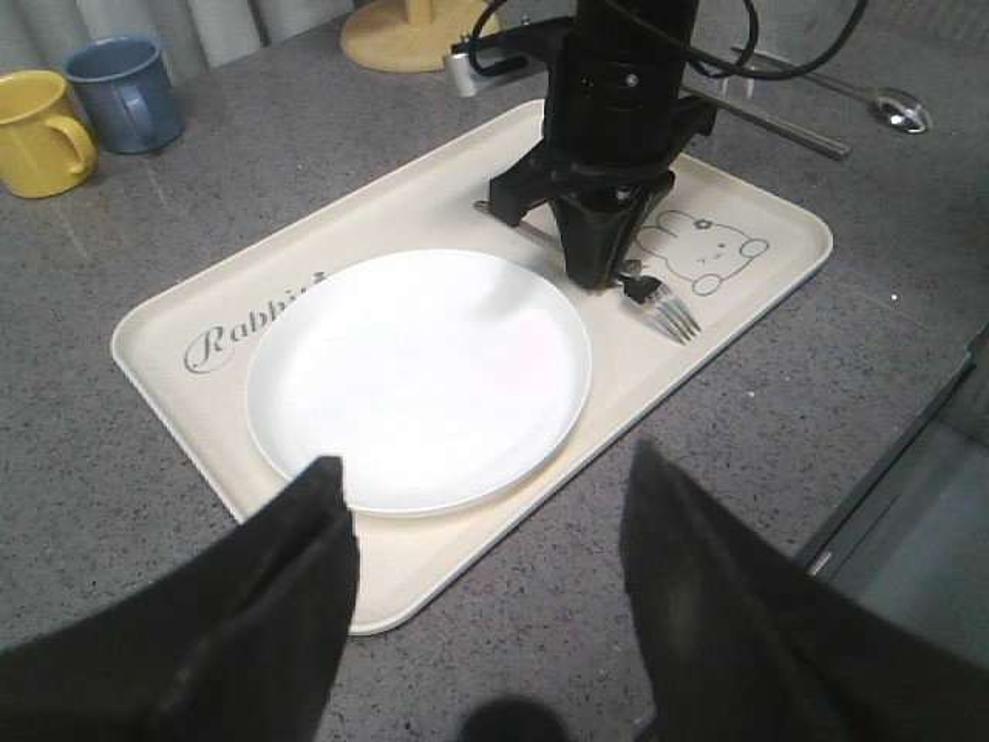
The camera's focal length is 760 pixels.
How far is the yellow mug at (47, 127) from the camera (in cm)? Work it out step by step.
Physical span ≈ 9.0 cm
Opposite edges: (47, 71), (47, 195)
Span in the image = 195 - 71 = 124 px
Distance = focal length × physical span / span in the image = 760 × 9.0 / 124 = 55.2 cm
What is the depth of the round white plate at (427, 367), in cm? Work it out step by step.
Physical span ≈ 18.0 cm
Opposite edges: (253, 437), (583, 327)
Span in the image = √((583 - 253)² + (437 - 327)²) = 348 px
Distance = focal length × physical span / span in the image = 760 × 18.0 / 348 = 39.3 cm
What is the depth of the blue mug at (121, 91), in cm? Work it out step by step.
Physical span ≈ 9.2 cm
Opposite edges: (107, 38), (138, 151)
Span in the image = √((138 - 107)² + (151 - 38)²) = 117 px
Distance = focal length × physical span / span in the image = 760 × 9.2 / 117 = 59.8 cm
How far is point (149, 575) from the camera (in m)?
0.35
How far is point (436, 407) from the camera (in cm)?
39.9
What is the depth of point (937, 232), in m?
0.47
